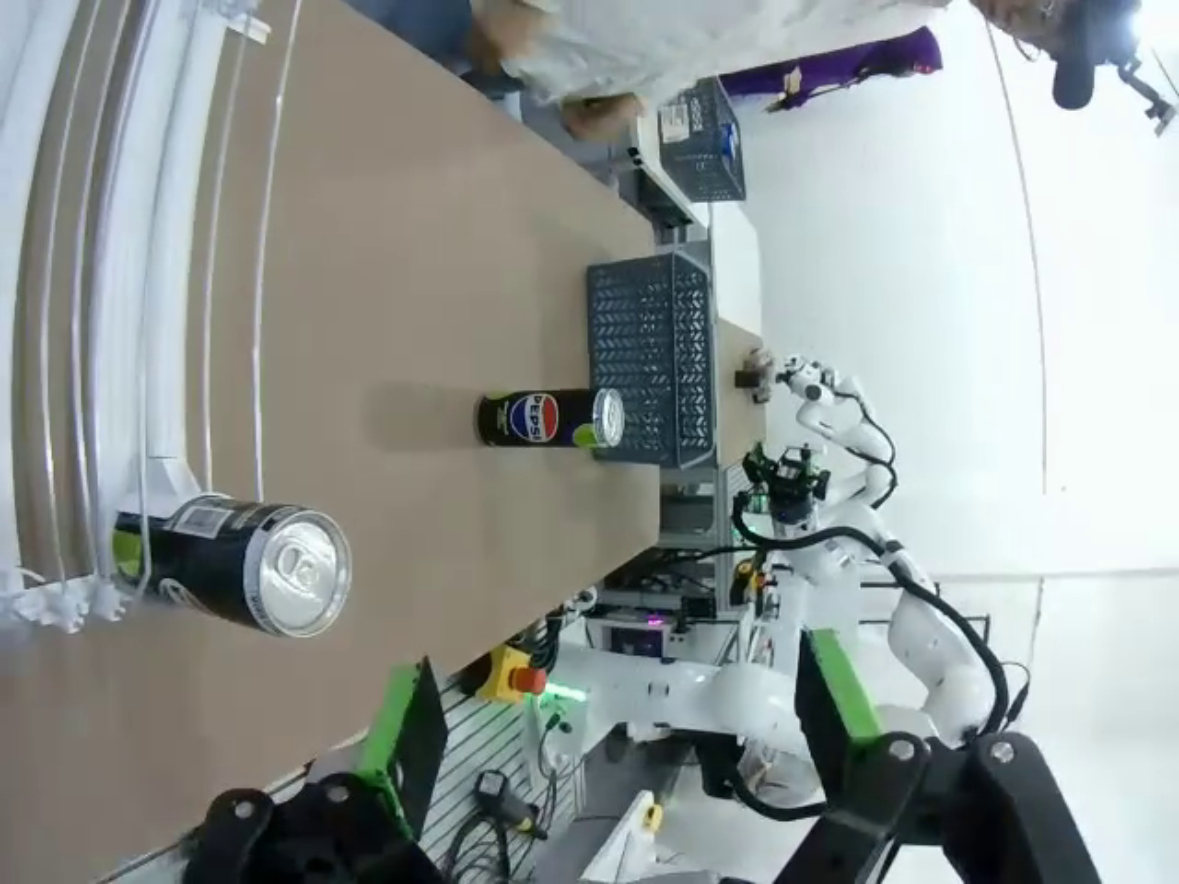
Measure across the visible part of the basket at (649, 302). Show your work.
Physical size ≈ 27.7 cm
Edges: (648, 259), (655, 463)
Size in the image = √((655 − 648)² + (463 − 259)²) = 204 px
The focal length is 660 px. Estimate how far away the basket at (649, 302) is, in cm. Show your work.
Distance from the camera = focal length × physical size / size in the image = 660 × 27.7 / 204 = 89.6 cm
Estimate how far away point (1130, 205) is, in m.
3.14
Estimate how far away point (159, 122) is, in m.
0.29
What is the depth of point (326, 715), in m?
0.46
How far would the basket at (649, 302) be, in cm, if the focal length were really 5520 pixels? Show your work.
Distance from the camera = focal length × physical size / size in the image = 5520 × 27.7 / 204 = 749.5 cm
